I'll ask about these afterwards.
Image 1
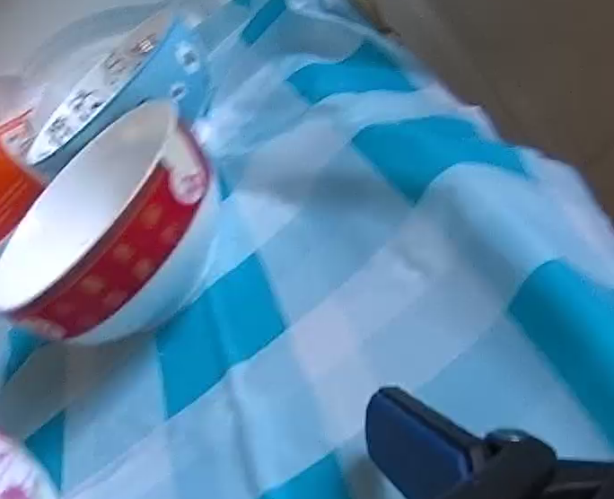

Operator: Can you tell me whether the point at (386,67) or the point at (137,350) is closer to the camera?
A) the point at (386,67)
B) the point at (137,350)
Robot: B) the point at (137,350)
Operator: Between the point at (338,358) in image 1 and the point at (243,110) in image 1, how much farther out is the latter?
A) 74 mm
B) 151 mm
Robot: B) 151 mm
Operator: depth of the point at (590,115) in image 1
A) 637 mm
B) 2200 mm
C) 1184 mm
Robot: A) 637 mm
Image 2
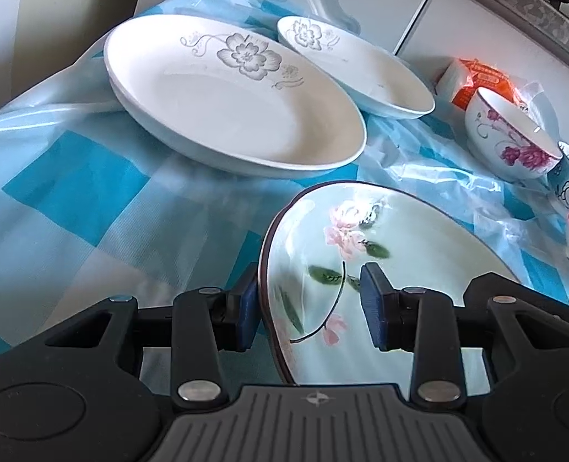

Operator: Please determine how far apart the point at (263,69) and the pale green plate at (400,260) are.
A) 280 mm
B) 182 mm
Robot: B) 182 mm
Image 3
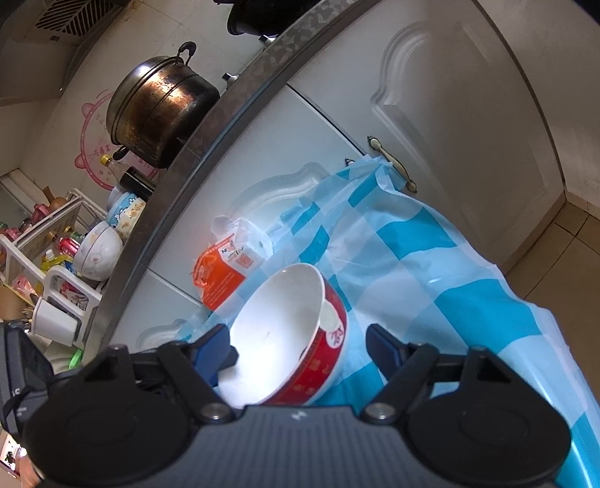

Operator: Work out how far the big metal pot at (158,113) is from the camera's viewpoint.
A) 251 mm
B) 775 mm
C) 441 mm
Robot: C) 441 mm
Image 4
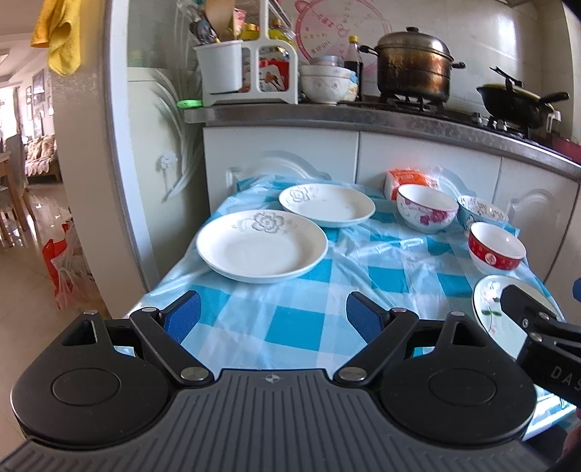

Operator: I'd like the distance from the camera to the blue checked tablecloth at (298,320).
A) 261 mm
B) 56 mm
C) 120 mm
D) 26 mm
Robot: A) 261 mm
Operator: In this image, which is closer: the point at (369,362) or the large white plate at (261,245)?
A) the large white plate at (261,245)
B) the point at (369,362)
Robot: B) the point at (369,362)
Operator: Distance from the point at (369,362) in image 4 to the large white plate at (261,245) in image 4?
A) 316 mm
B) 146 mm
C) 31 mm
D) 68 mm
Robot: A) 316 mm
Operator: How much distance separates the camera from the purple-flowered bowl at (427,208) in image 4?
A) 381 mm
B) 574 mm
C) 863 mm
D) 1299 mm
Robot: A) 381 mm
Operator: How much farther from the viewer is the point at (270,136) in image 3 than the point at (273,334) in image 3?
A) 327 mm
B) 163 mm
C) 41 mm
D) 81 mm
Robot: B) 163 mm
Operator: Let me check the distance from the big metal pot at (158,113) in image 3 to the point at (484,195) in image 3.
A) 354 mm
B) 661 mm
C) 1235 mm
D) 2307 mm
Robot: B) 661 mm
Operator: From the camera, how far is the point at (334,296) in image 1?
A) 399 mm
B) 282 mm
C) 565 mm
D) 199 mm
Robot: D) 199 mm
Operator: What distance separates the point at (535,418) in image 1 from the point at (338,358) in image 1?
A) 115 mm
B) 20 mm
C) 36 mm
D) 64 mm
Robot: D) 64 mm
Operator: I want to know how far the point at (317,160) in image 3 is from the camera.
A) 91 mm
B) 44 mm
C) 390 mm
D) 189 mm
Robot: C) 390 mm
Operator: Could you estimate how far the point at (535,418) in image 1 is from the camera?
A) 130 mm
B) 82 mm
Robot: A) 130 mm
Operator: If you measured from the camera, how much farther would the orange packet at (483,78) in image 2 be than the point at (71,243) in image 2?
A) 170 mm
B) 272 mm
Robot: B) 272 mm
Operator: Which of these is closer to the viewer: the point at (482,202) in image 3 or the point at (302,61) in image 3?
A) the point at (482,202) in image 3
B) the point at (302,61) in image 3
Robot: B) the point at (302,61) in image 3
